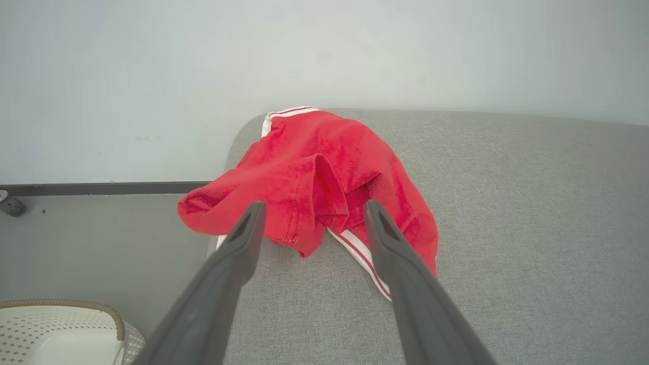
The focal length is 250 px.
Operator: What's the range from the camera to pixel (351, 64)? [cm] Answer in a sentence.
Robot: The z-distance from the camera to pixel (351, 64) is 43.8cm.
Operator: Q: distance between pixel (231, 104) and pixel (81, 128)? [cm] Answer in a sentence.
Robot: The vector from pixel (231, 104) to pixel (81, 128) has a length of 37.1cm.
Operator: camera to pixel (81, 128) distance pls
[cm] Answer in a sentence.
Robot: The camera sees pixel (81, 128) at a depth of 54.4cm.
